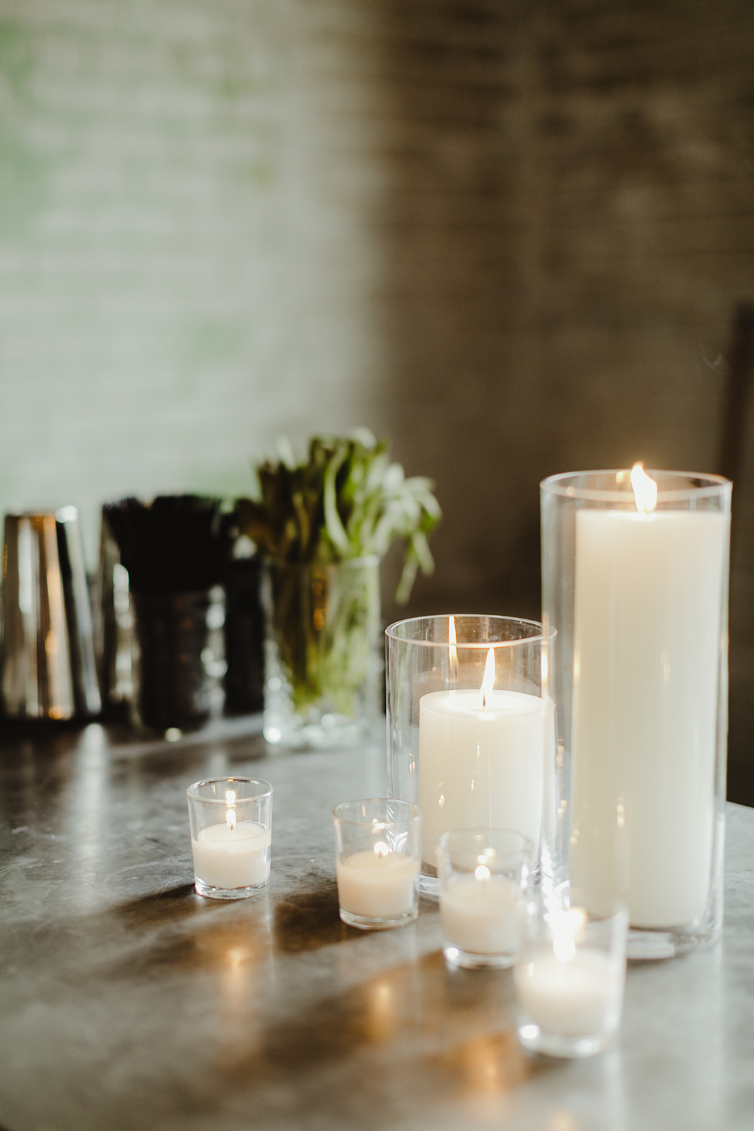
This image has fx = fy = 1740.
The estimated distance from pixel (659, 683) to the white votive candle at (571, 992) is 17 centimetres.
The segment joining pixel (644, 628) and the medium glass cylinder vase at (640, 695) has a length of 4 centimetres.
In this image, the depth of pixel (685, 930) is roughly 93 centimetres.
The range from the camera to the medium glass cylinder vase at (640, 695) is 91 centimetres.
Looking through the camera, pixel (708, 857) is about 93 centimetres away.
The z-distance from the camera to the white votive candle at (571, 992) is 83 centimetres.
